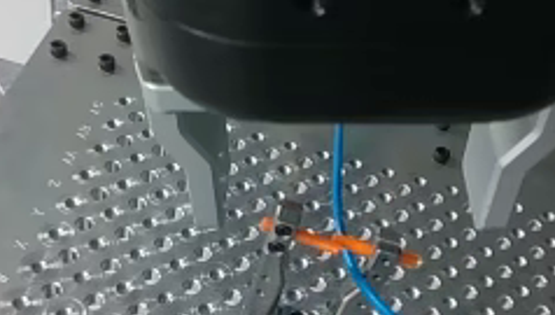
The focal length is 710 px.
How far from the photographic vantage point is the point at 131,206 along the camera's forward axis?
37.1 centimetres

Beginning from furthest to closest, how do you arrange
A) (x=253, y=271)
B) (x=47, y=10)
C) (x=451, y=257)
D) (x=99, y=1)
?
(x=47, y=10)
(x=99, y=1)
(x=451, y=257)
(x=253, y=271)

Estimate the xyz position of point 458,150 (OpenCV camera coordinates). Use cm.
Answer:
(11.3, -0.4, 44.1)

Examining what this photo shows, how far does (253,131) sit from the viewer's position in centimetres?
41.9

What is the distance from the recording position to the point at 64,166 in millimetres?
377

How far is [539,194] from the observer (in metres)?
0.43

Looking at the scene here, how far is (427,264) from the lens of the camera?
0.38 metres

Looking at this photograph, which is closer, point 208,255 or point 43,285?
point 43,285

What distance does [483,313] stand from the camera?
14.39 inches

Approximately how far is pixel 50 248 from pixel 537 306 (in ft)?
0.82

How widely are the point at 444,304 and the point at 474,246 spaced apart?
4.7 cm

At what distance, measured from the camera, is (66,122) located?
0.40 meters

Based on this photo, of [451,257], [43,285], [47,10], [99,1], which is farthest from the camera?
[47,10]

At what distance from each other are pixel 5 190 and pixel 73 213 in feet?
0.12

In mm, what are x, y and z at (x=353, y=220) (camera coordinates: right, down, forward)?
(42, 35, 388)

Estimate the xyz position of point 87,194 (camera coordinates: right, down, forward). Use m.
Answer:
(-0.098, 0.019, 0.368)

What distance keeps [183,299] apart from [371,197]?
4.99 inches

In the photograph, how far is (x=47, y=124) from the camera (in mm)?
394

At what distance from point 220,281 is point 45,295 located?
0.08 meters

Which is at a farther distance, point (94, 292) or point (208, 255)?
point (208, 255)

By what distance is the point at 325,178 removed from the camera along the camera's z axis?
406mm

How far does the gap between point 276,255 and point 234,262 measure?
0.19 meters

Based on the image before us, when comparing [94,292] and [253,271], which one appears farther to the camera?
[253,271]
